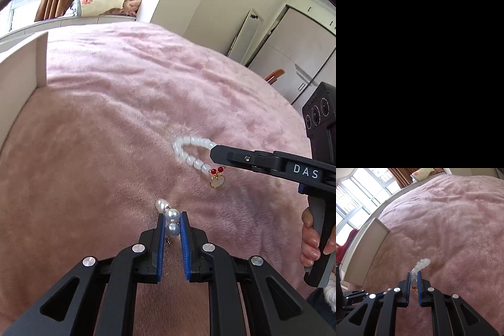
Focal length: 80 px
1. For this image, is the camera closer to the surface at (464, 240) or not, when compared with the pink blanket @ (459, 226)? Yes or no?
Yes
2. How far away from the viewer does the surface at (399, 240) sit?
Its depth is about 256 millimetres.
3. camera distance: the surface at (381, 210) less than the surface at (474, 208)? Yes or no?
No
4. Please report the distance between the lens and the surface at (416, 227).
The depth is 243 millimetres.
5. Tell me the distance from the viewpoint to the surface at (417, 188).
Maybe 504 millimetres.
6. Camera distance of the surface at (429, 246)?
186 millimetres, roughly.
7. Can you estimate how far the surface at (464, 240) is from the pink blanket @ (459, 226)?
Just about 42 millimetres.
